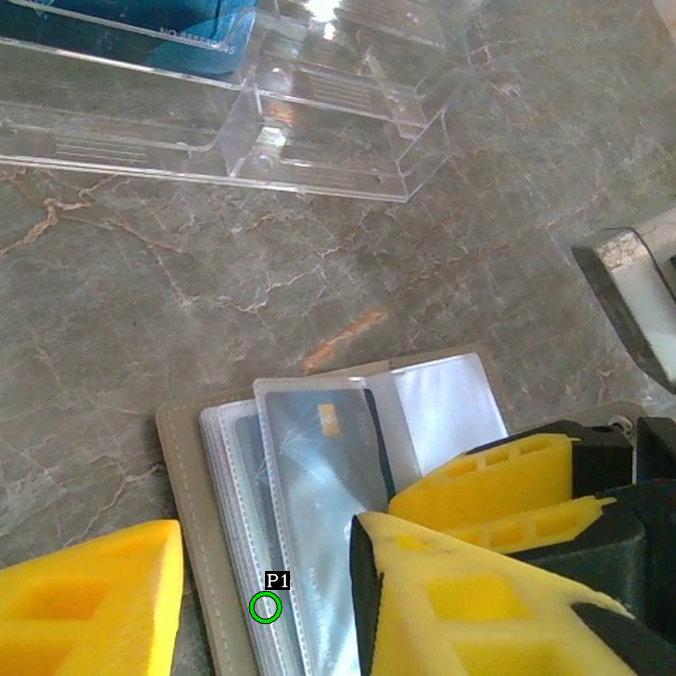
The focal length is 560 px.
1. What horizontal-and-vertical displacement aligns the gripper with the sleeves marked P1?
That's 0.000 meters to the right and 0.069 meters down.
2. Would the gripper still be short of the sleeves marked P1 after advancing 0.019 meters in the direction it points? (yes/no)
Yes.
